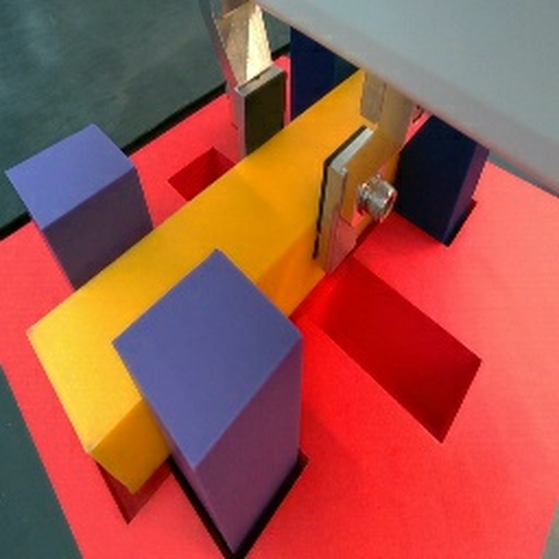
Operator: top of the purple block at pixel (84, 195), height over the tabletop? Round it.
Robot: 6 centimetres.
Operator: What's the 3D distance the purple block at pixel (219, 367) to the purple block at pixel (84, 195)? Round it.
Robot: 6 centimetres.
